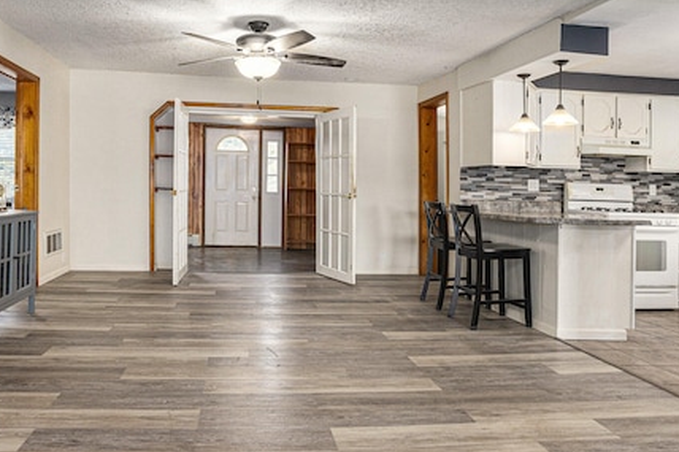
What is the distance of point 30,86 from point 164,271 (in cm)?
254

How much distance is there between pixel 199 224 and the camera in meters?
9.47

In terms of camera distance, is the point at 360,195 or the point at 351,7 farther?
the point at 360,195

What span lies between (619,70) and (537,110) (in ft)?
2.93

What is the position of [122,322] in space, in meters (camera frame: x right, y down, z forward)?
(-1.60, 0.71, 4.00)

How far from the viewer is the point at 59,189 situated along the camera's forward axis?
591 centimetres

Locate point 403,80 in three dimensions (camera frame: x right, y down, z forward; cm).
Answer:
(76, -176, 681)

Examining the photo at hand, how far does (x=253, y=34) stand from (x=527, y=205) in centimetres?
335

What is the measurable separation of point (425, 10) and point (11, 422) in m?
3.74

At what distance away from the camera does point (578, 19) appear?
430 cm

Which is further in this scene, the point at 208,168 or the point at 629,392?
the point at 208,168

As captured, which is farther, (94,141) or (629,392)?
(94,141)

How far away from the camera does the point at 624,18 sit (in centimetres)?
427

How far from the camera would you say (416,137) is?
719 centimetres

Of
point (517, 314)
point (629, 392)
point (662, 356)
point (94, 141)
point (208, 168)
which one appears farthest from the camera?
point (208, 168)

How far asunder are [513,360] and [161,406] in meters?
2.07

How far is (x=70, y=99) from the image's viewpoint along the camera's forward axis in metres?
6.24

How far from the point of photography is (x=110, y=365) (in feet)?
9.96

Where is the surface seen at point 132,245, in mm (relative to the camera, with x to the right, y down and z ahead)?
(-2489, 228, 6508)

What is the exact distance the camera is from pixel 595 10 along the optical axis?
407 centimetres

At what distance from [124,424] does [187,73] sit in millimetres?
5002

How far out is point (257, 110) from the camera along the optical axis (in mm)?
6666

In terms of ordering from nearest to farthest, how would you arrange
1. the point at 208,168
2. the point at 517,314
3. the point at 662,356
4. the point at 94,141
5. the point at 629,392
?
the point at 629,392, the point at 662,356, the point at 517,314, the point at 94,141, the point at 208,168
